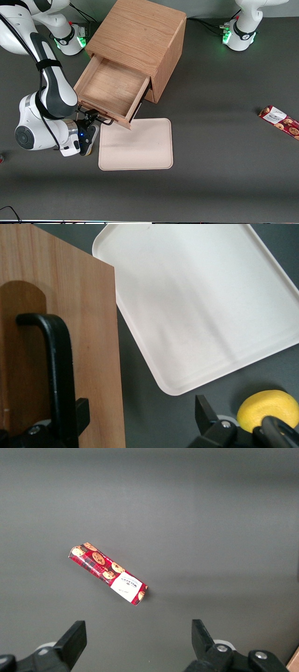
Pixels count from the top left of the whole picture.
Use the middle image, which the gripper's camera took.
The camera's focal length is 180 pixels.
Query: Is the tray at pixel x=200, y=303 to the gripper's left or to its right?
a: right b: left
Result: a
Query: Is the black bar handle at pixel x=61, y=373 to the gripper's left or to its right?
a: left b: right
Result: a
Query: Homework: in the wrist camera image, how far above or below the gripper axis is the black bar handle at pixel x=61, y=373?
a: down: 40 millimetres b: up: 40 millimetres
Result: b
